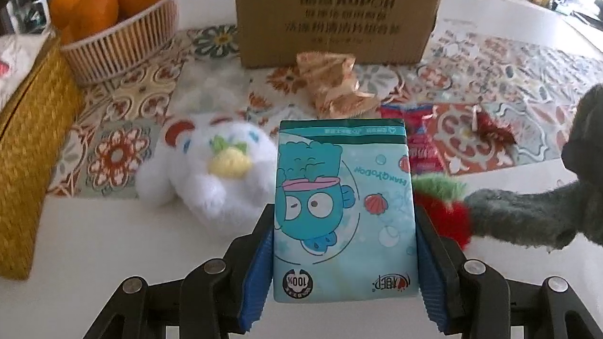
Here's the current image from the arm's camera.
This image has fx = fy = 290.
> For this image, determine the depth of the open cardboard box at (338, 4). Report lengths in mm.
Around 285mm.
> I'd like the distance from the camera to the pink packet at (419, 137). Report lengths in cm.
Roughly 25.4cm from the viewpoint.
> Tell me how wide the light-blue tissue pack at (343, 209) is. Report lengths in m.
It measures about 0.049m.
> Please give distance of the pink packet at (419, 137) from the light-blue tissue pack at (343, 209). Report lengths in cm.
That's roughly 17.0cm.
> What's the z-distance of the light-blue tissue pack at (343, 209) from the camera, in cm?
It's about 10.0cm away.
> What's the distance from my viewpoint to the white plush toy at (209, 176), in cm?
16.0cm or so.
